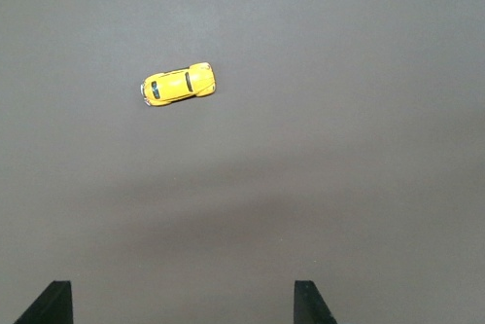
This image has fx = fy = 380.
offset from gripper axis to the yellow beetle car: left: 0.057 m; up: 0.109 m
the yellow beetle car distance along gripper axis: 0.398 m
